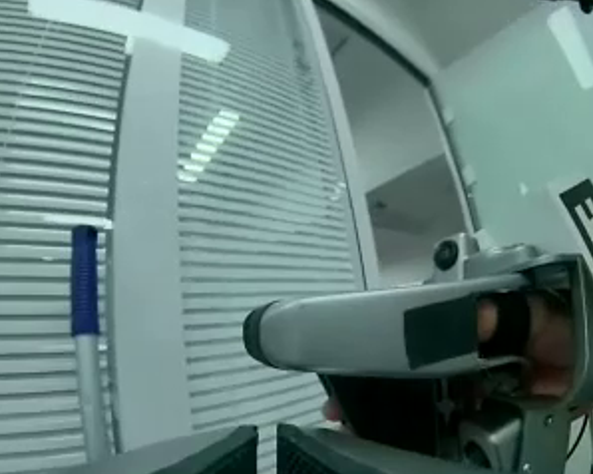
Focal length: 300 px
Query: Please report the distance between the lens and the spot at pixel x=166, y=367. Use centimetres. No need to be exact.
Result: Maybe 34 centimetres.
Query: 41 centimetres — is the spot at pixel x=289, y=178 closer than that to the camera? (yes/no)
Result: no
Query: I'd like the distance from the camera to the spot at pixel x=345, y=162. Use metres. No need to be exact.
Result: Looks like 0.75 metres.
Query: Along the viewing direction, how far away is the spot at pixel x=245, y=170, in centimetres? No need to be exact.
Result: About 54 centimetres.
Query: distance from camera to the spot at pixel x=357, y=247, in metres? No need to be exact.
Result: Estimated at 0.68 metres.
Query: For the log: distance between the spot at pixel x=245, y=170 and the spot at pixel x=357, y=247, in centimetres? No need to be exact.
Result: Approximately 30 centimetres.
